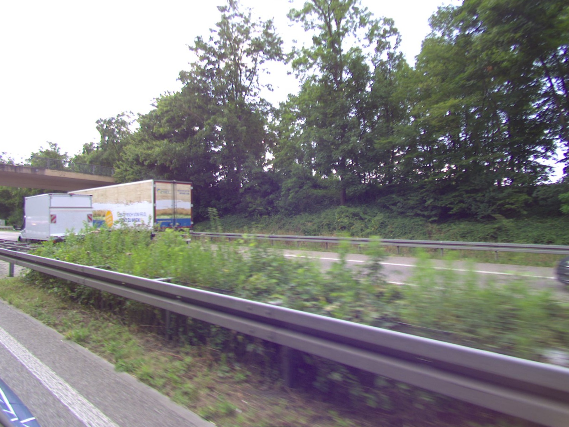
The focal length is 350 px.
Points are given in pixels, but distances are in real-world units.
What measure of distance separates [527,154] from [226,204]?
73.4 feet

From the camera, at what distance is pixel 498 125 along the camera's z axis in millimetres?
18224

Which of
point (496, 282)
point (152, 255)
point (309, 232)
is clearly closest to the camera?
point (152, 255)

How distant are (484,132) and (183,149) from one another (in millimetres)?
21382

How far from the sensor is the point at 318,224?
2320 cm

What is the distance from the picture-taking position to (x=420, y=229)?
19251 mm

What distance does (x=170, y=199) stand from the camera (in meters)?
18.8

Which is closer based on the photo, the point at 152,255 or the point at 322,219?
the point at 152,255

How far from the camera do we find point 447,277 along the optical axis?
10.5 meters

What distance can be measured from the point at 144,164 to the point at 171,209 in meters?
18.3

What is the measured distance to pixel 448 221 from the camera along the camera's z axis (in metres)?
19.5

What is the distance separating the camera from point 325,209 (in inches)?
1007

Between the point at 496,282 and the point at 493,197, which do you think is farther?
the point at 493,197

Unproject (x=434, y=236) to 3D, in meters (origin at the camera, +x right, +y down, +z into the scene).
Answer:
(7.81, 1.18, 18.59)

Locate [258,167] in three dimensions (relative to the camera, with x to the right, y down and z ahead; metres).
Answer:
(-2.21, -3.71, 29.54)

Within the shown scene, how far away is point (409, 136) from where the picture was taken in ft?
62.9

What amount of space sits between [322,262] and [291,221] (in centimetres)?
1100

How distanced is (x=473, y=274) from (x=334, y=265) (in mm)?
4613

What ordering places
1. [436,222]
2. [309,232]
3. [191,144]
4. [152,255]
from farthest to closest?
[191,144], [309,232], [436,222], [152,255]

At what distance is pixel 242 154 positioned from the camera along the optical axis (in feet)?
100

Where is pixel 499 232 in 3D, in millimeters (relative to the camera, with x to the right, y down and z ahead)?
(10280, 883, 17124)

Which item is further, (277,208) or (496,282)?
(277,208)

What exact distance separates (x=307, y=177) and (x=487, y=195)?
15.8 meters
